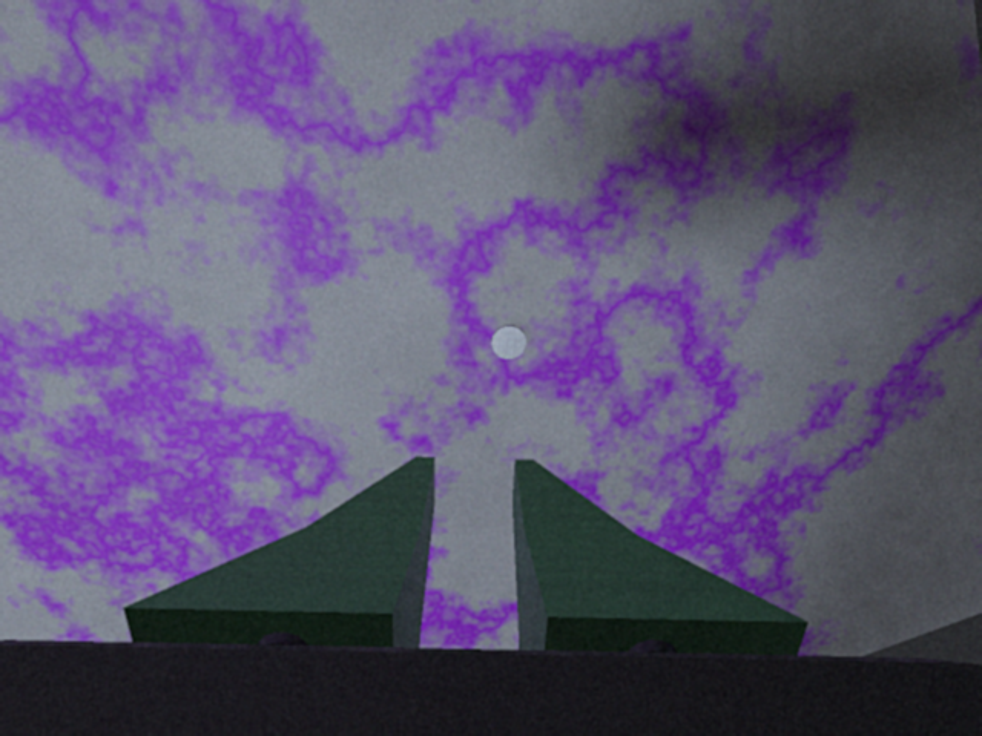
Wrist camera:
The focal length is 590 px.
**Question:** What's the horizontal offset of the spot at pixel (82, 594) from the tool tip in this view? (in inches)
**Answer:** left by 10.1

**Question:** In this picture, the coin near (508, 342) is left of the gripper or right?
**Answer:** right

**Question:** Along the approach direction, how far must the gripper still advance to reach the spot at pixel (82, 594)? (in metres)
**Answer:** 0.194

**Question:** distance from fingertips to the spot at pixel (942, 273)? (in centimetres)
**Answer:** 34.5

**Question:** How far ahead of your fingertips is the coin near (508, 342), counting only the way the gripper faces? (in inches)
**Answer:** 8.3

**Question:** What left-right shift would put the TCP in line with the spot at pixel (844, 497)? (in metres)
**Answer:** right by 0.237

